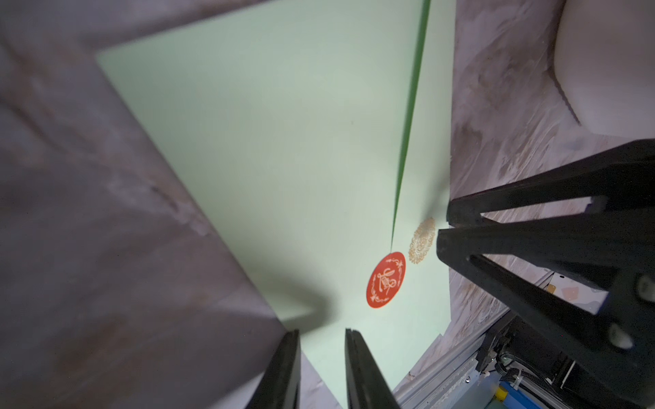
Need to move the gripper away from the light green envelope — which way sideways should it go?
Right
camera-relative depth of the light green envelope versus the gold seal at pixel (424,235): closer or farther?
Closer
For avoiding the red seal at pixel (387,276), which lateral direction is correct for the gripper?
Left
